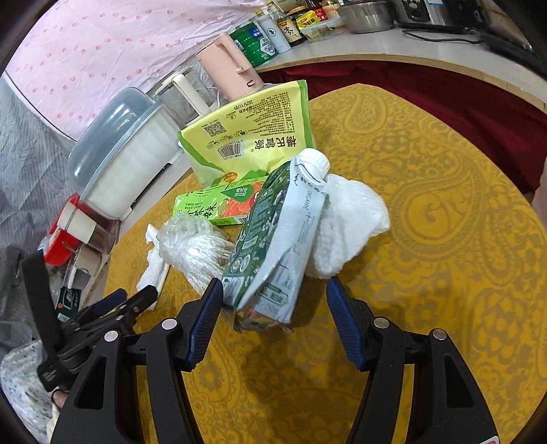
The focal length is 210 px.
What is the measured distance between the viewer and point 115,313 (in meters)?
0.130

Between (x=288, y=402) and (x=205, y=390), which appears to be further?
(x=205, y=390)

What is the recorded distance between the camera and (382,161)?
17.2 centimetres

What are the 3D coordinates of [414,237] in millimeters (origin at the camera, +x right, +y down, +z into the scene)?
(97, 6, 124)

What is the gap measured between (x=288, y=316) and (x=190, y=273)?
10.6cm

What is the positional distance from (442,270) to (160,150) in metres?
0.668

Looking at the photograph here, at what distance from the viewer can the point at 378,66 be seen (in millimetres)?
305

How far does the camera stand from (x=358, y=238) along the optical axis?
11.6 cm

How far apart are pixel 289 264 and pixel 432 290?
9.3cm

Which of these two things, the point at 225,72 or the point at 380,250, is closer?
the point at 380,250

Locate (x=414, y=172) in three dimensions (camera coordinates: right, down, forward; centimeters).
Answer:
(12.0, -4.9, 14.8)

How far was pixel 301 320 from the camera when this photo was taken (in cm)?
13.5

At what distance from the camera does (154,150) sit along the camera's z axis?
51.5cm

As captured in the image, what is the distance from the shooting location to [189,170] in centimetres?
48.1

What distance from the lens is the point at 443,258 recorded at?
0.348ft

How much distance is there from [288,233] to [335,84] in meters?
0.574

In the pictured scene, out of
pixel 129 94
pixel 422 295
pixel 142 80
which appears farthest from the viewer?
pixel 142 80

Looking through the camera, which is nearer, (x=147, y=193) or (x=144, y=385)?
(x=144, y=385)

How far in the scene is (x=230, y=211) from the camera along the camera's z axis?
207 millimetres

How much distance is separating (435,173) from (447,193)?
24 millimetres

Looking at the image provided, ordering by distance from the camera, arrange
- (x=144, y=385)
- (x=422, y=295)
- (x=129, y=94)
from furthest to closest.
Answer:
(x=129, y=94), (x=144, y=385), (x=422, y=295)

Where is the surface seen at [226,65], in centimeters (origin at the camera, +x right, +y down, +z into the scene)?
(-15.1, -51.3, 50.2)

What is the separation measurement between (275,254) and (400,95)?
1.720 ft
